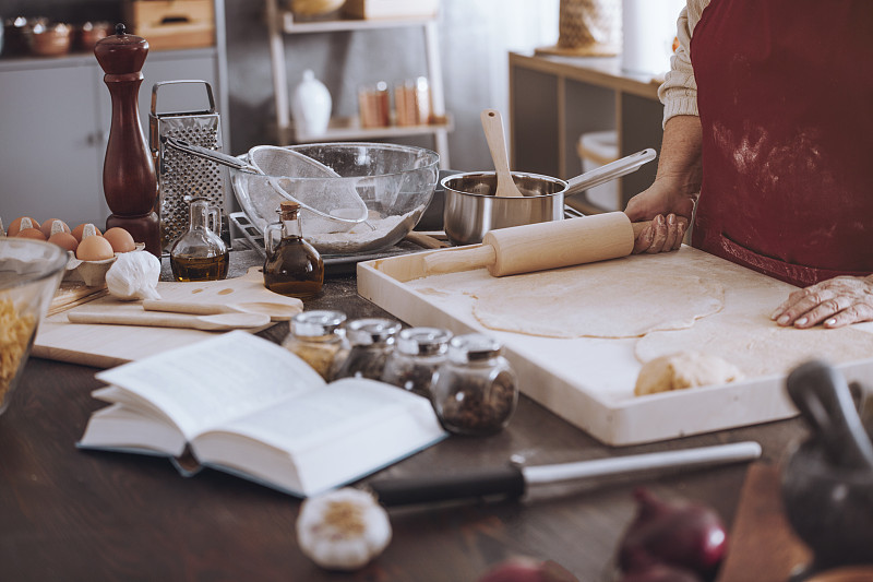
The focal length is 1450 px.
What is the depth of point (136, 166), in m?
1.788
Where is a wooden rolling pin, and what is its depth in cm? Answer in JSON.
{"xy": [542, 245], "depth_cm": 176.3}
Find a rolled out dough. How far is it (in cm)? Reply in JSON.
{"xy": [596, 300], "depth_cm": 167.2}
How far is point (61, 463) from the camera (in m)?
1.299
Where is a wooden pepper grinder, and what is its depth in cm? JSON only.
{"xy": [129, 142], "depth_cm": 178.8}
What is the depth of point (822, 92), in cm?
179.2
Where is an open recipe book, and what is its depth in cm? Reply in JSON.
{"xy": [259, 416], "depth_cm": 127.0}
